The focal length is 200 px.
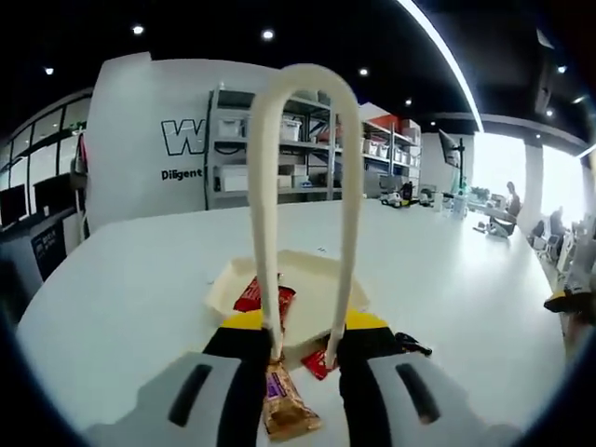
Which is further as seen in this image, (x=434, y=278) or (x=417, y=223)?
(x=417, y=223)

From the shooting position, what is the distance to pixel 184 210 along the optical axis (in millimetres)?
2098

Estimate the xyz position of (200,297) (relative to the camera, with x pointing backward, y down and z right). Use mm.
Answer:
(-244, 106, -147)

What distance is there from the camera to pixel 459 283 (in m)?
0.278

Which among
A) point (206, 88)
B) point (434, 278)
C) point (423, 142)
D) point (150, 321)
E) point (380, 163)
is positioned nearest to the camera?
point (150, 321)

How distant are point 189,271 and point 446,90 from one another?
4.649m

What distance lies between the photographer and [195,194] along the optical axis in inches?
83.62

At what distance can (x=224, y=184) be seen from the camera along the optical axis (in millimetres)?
1859

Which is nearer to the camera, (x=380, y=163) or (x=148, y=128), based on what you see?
(x=148, y=128)

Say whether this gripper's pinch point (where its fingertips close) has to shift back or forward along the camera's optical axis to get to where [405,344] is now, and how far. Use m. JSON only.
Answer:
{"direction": "forward", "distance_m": 0.037}

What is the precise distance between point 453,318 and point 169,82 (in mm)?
2894

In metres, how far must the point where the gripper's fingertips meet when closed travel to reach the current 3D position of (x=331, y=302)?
0.143

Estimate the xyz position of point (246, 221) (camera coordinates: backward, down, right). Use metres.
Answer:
(-0.650, -0.010, -0.190)

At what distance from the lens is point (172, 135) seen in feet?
5.782

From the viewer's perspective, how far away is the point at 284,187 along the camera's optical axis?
2.381 m

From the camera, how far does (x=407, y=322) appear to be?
206mm

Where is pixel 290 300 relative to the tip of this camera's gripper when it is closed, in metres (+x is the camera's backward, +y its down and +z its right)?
(-0.113, 0.047, -0.013)

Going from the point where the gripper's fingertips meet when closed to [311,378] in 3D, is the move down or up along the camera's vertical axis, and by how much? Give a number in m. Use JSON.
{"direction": "down", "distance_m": 0.091}

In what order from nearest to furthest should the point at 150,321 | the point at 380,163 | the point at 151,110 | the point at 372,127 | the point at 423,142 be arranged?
the point at 150,321, the point at 151,110, the point at 372,127, the point at 380,163, the point at 423,142

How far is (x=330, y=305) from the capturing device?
0.242m

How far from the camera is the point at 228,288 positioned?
252mm

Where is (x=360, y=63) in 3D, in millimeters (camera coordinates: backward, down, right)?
(-2354, -2663, 974)

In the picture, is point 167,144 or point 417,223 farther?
point 167,144

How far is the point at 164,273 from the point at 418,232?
2.376 feet

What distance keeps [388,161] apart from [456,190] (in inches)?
65.80

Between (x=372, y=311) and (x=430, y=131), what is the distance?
18.344ft

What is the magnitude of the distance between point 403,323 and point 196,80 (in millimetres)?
2816
